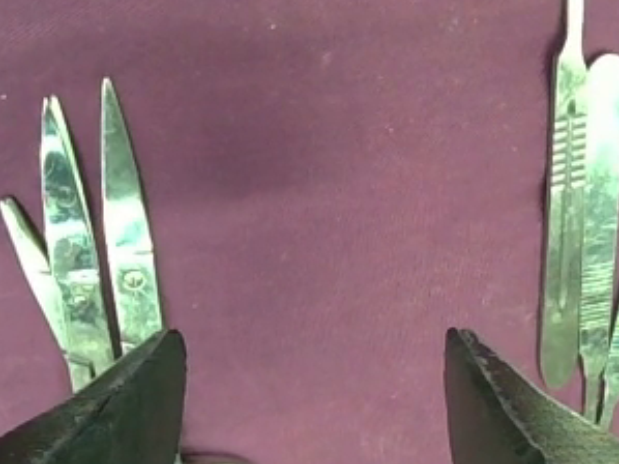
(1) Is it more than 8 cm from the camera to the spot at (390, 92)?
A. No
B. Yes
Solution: B. Yes
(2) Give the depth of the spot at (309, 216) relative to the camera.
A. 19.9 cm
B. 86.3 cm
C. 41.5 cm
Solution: A. 19.9 cm
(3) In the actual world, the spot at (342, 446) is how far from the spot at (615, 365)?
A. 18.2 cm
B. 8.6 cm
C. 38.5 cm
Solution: B. 8.6 cm
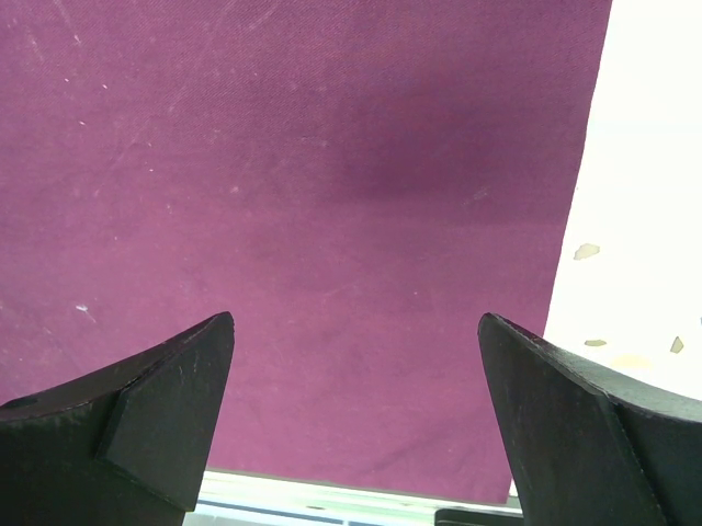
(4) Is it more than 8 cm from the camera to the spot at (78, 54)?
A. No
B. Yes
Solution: B. Yes
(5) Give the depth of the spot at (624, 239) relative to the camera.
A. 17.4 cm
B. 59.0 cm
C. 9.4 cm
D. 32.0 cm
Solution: A. 17.4 cm
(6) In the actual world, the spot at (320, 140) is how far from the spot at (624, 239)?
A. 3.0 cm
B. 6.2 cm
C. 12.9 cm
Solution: C. 12.9 cm
